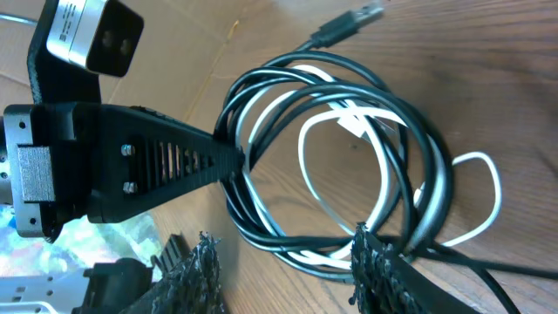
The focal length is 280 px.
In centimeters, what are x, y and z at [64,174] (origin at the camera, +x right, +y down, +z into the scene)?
(-10.4, 0.9, 13.8)

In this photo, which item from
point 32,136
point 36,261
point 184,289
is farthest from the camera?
point 36,261

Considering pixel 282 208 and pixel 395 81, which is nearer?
pixel 395 81

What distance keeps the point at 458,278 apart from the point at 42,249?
3.395ft

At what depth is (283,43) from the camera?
0.60m

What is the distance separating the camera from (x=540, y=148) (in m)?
0.20

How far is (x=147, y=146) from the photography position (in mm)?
156

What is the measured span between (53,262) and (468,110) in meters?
1.08

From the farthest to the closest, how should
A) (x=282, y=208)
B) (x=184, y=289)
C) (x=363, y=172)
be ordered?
(x=282, y=208)
(x=363, y=172)
(x=184, y=289)

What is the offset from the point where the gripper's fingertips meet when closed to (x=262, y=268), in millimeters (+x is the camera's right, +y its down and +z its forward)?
(-18, 117, 287)

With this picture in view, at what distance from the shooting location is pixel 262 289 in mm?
366

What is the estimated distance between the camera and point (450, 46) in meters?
0.29

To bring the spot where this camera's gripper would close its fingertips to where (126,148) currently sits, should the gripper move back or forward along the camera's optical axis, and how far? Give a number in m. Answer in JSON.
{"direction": "forward", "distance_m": 0.057}

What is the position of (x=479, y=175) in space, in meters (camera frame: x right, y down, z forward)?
(0.165, 0.016, 0.229)

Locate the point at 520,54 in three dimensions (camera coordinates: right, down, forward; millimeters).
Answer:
(209, -87, 241)

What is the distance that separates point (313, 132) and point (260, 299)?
9.32 inches

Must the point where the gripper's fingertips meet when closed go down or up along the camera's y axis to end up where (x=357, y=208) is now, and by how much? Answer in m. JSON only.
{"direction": "down", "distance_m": 0.022}

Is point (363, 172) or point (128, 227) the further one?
point (128, 227)

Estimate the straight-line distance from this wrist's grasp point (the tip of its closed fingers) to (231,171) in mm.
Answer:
83

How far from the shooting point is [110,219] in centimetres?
15.3

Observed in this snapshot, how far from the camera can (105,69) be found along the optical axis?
0.529 ft

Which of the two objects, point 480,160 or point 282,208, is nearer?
point 480,160

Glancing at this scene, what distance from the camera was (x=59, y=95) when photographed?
0.16 meters

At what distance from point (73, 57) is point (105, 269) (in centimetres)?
32.0

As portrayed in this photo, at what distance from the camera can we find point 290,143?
442mm

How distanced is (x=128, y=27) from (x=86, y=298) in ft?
1.09

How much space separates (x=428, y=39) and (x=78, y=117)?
346mm
